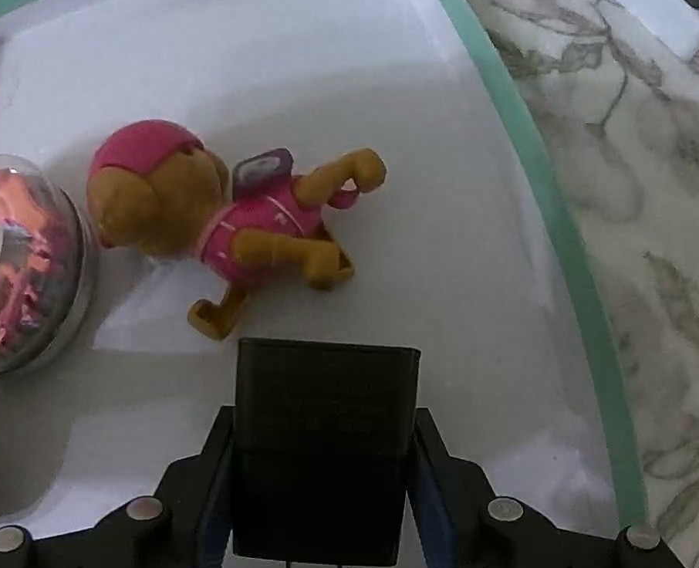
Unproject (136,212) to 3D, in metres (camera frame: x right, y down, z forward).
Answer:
(-0.051, -0.017, 0.106)

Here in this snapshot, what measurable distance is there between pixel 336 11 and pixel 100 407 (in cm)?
17.4

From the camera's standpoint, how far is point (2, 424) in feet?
0.40

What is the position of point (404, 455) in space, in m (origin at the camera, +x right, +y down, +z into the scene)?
(0.013, 0.038, 0.100)

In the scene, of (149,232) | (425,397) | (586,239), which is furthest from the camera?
(586,239)

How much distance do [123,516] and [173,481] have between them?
1.7 cm

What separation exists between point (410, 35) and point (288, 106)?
0.204ft

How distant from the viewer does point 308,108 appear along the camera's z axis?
0.524 ft

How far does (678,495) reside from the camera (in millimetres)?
131

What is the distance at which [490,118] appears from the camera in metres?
0.15

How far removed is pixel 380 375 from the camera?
0.10 metres

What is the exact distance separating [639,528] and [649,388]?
90 millimetres

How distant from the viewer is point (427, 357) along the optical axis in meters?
0.14

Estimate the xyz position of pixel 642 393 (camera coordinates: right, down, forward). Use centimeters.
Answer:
(10.4, 3.7, 14.1)

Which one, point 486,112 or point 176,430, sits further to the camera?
point 486,112

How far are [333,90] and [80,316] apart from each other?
116 mm

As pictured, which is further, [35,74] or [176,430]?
[35,74]

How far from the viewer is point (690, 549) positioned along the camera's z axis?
125mm

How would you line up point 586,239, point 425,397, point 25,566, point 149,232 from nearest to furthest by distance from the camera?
point 25,566, point 149,232, point 425,397, point 586,239

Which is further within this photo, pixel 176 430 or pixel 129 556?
pixel 176 430

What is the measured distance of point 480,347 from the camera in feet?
0.46

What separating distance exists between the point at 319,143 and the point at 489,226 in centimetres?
6.3

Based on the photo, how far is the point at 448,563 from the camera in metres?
0.07
